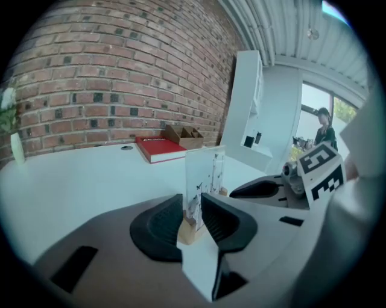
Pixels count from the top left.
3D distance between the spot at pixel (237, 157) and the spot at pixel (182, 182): 928 mm
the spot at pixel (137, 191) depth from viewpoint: 181 mm
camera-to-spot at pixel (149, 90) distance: 401 mm
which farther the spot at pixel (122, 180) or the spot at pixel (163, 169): the spot at pixel (163, 169)
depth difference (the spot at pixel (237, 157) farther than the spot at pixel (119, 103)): 666 mm
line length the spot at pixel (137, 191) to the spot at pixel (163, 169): 116 mm
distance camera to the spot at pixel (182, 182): 253 mm
